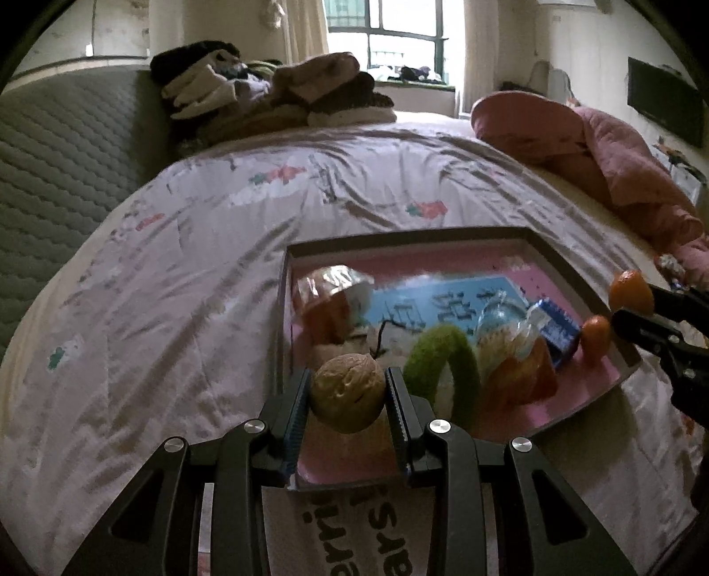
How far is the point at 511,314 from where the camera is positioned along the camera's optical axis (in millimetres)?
154

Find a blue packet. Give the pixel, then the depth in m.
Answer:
(556, 326), 0.175 m

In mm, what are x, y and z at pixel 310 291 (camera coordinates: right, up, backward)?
(-27, 9, -184)

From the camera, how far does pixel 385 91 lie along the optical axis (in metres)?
2.073

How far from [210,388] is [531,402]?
0.228 meters

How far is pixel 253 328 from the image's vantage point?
0.747 ft

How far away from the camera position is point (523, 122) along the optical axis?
1.844ft

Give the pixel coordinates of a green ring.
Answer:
(441,363)

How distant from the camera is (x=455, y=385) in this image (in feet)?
0.516

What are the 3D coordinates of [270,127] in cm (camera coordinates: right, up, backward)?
(-33.0, 72.5, -92.0)

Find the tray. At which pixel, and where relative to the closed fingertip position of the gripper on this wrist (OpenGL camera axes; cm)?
[399,238], offset (5.3, 10.5, -15.3)

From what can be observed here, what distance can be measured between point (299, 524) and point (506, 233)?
14.02 inches

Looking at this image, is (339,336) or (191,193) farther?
(191,193)

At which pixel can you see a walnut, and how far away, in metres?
[347,392], 0.100 metres

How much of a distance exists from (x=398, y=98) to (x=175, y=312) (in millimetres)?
2862

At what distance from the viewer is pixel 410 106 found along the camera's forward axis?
7.200ft

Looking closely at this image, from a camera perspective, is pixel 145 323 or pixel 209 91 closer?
pixel 145 323

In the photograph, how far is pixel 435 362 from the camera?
0.398 ft

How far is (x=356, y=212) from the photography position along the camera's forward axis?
36.3cm

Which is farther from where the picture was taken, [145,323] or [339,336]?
[145,323]

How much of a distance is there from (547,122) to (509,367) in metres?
0.851

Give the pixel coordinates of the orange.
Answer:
[630,293]

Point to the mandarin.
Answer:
(596, 335)
